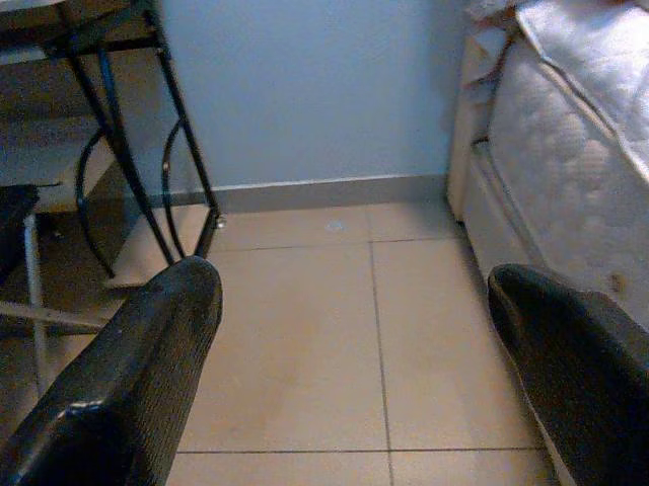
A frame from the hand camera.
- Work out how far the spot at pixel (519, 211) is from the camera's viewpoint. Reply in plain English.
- 71.5 cm from the camera.
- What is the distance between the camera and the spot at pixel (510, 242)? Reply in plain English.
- It's 75.1 cm away.
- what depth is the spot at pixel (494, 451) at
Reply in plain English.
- Close to 70.0 cm.
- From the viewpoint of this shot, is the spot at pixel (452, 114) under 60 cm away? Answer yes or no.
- no
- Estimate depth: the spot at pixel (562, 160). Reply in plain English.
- Approximately 56.5 cm.
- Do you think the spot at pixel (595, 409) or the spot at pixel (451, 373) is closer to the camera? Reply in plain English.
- Looks like the spot at pixel (595, 409).
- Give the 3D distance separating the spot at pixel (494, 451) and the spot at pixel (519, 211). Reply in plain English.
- My estimate is 41.4 cm.
